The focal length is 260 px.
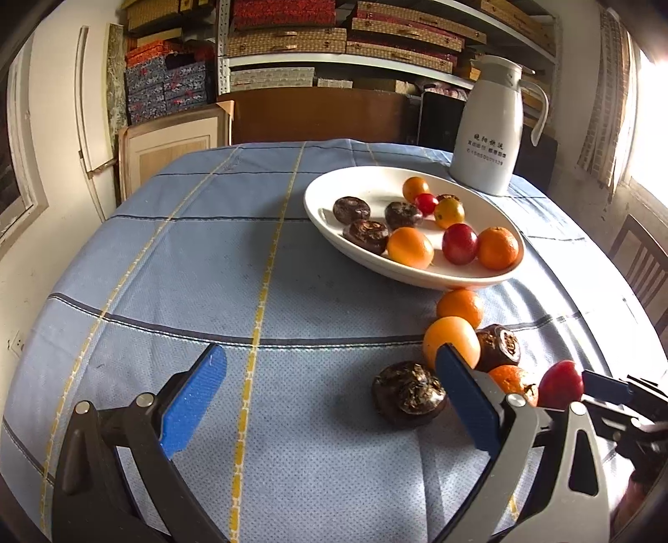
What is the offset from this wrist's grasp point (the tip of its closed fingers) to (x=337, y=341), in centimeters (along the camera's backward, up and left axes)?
(-4.6, -1.2, -0.5)

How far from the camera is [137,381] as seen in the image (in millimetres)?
132

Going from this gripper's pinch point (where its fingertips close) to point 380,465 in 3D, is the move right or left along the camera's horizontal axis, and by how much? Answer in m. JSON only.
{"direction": "right", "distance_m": 0.028}

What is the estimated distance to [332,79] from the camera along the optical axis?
3.199 feet

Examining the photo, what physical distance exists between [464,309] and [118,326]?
0.913ft

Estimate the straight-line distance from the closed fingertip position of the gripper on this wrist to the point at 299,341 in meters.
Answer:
0.05

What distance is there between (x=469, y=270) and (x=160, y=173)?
0.56m

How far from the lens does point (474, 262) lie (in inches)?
9.23

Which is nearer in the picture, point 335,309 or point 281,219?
point 335,309

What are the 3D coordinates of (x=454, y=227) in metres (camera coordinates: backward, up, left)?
(-0.221, 0.045, -0.117)

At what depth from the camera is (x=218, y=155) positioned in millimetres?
500

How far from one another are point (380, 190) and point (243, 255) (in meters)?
0.22

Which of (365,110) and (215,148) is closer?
(215,148)

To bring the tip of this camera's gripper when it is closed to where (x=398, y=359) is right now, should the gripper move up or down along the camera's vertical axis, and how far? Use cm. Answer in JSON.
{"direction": "down", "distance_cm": 2.3}

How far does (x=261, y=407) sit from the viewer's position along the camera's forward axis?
5.34 inches

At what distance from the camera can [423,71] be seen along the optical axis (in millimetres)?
891

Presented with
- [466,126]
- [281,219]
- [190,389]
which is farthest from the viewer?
[466,126]

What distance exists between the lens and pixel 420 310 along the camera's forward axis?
7.89 inches

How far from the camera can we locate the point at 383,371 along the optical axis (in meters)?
0.14

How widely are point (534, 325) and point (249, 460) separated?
0.853 feet

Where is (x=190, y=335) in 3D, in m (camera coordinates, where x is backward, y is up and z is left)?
(-0.168, -0.045, 0.105)

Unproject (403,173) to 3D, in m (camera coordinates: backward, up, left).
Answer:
(-0.362, 0.157, -0.112)

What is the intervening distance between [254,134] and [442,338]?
1.21 metres

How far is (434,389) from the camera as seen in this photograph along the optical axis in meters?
0.12

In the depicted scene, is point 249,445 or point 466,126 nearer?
point 249,445

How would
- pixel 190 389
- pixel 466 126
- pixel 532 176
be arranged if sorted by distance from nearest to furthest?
pixel 190 389 < pixel 466 126 < pixel 532 176

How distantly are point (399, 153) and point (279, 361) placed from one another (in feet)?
1.88
